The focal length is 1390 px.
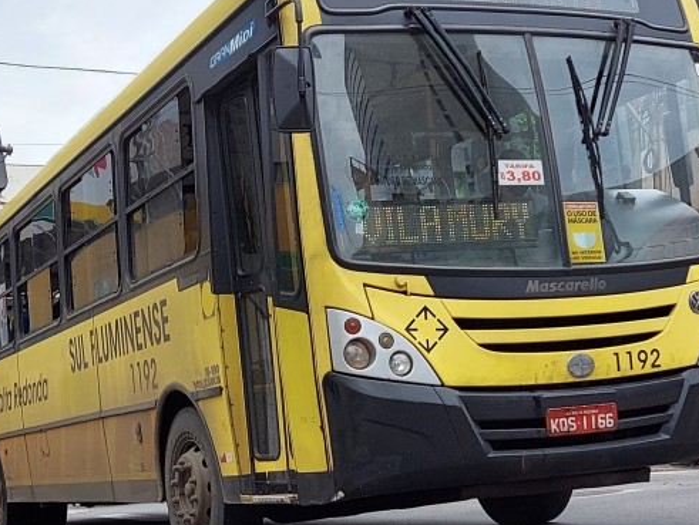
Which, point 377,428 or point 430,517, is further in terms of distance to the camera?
point 430,517

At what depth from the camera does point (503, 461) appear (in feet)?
22.1

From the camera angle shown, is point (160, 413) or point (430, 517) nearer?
point (160, 413)

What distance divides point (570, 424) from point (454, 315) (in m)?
0.79

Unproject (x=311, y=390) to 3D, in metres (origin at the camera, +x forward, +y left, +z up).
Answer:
(6.89, 0.19, -0.63)

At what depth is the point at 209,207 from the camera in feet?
26.2

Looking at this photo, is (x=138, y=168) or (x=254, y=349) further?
(x=138, y=168)

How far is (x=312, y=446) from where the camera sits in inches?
270

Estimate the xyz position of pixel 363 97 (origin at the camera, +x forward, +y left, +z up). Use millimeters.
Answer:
(7050, -72, 838)

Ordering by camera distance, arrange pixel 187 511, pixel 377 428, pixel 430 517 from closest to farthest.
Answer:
1. pixel 377 428
2. pixel 187 511
3. pixel 430 517

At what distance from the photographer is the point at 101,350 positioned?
10291 mm

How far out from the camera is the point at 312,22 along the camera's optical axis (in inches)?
278

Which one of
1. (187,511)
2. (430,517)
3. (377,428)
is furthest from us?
(430,517)

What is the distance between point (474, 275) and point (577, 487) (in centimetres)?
130

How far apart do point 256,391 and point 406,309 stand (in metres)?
1.28

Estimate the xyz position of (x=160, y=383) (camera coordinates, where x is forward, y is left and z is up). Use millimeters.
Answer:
(8911, 1212, -775)

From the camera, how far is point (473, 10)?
7.34m

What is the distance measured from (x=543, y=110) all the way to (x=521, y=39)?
0.42 m

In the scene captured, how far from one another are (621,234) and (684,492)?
6245mm

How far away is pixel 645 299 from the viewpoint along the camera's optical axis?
7.13 m

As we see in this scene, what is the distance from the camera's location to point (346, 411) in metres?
6.64

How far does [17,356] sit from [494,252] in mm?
7353

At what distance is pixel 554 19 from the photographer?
7505 millimetres
